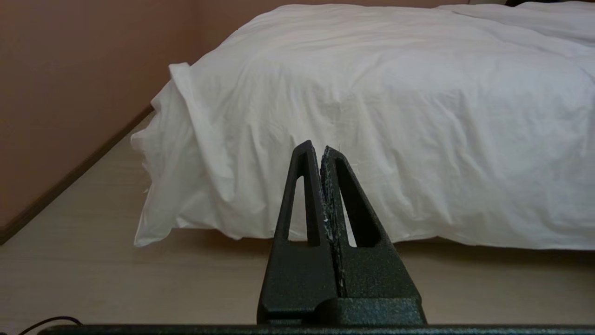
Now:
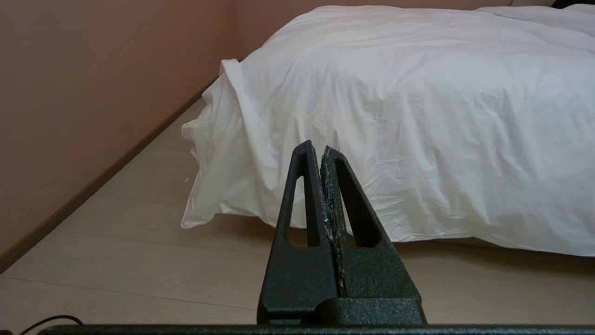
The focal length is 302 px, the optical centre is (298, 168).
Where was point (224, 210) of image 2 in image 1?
[181, 224]
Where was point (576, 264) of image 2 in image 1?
[535, 255]
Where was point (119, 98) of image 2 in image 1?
[66, 106]
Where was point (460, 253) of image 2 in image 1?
[428, 252]
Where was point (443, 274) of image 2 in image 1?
[411, 275]
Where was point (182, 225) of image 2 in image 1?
[135, 243]
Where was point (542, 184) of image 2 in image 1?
[499, 182]
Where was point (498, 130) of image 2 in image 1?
[455, 130]
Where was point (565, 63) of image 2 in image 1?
[516, 61]
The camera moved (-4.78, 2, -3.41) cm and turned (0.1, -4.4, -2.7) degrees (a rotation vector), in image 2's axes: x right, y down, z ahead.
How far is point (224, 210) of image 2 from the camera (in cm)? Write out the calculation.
Same point in image 1: (181, 224)
Lens distortion: small
Corrected for the turn = (181, 224) rotated by (-0.1, 4.4, 2.7) degrees = (204, 218)
Parallax in x = 204 - 224 = -20 px
Pixels from centre = 204 - 298 = -94 px
Depth = (focal length * move right - pixels from centre * move ahead) / parallax = (302 * (-4.78) - (-94) * (-3.41)) / (-20) = (-1443.56 - 320.54) / (-20) = -1764.1 / (-20) = 88.2 cm
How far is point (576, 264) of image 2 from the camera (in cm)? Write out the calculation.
Same point in image 1: (535, 255)
Lens distortion: small
Corrected for the turn = (535, 255) rotated by (-0.1, 4.4, 2.7) degrees = (570, 274)
Parallax in y = 274 - 264 = 10 px
Pixels from centre = 274 - 168 = 106 px
Depth = (focal length * move down - pixels from centre * move ahead) / parallax = (302 * 2 - 106 * (-3.41)) / 10 = (604 - (-361.46)) / 10 = 965.46 / 10 = 96.5 cm
